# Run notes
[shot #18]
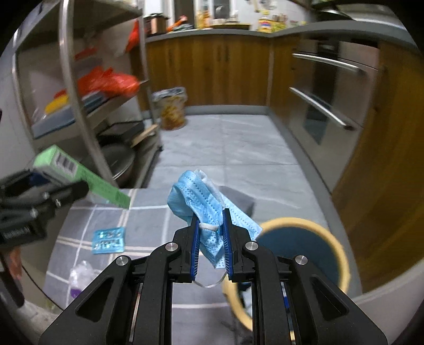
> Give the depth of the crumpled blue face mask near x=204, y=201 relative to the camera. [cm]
12.0 cm
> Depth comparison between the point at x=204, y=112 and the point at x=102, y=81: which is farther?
the point at x=204, y=112
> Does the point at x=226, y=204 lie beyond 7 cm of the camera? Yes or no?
yes
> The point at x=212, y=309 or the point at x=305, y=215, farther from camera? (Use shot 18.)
the point at x=305, y=215
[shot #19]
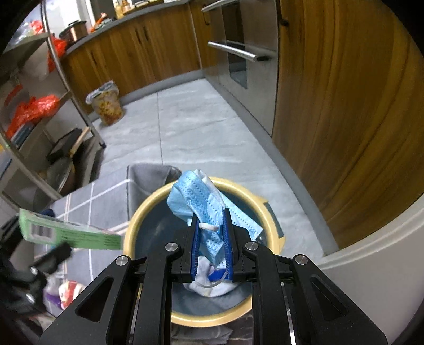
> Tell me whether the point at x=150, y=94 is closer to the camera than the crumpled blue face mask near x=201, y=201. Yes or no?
no
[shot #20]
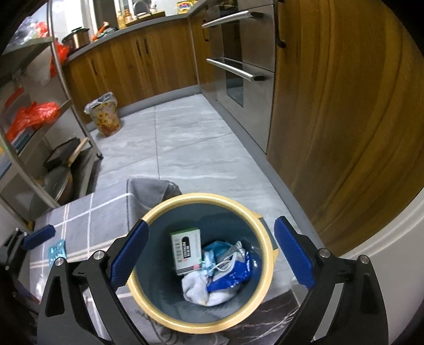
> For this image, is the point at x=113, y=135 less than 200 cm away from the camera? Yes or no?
yes
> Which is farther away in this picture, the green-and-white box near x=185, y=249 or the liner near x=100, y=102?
the liner
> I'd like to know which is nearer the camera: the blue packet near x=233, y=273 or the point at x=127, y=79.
the blue packet near x=233, y=273
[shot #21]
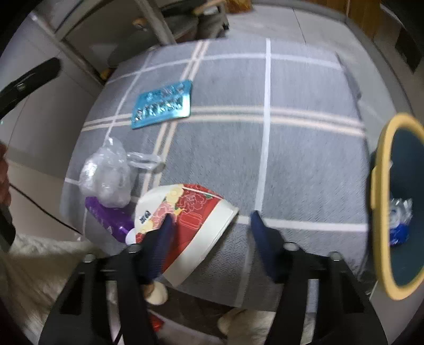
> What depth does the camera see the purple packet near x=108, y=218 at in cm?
15.3 cm
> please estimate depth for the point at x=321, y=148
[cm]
14.9 cm
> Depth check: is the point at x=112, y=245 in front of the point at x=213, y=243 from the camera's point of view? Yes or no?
no
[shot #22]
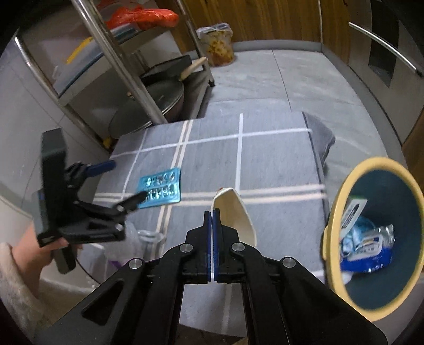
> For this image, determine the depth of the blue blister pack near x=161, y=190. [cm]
29.1 cm
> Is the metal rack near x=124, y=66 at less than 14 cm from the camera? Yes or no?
no
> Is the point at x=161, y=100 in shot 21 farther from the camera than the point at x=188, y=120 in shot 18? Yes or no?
no
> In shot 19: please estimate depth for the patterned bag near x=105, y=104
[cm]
92.4 cm
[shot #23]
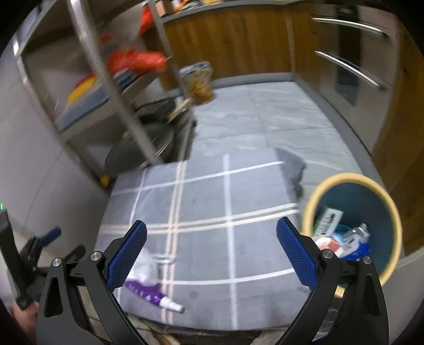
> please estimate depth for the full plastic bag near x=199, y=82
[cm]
104.1 cm
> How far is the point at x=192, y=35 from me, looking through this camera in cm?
94.4 cm
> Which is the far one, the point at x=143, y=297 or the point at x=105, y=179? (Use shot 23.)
the point at x=105, y=179
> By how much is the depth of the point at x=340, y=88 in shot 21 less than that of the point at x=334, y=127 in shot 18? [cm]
34.5 cm
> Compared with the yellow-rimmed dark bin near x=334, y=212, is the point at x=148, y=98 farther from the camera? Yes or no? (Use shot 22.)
yes
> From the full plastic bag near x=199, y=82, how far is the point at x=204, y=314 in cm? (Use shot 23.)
123.6 cm
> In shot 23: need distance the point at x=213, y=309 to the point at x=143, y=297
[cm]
13.1 cm
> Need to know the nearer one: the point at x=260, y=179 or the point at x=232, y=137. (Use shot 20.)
the point at x=260, y=179
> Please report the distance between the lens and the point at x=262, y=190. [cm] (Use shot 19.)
57.1 cm
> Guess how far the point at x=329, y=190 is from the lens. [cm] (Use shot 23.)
28.5 cm
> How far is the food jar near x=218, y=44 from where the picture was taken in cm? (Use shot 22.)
81.9 cm
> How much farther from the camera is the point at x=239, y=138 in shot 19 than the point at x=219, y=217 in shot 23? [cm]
41.4 cm
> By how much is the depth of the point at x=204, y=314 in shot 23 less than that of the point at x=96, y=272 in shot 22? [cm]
3.4 cm
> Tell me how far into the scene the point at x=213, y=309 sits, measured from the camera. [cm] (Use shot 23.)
21.1 cm
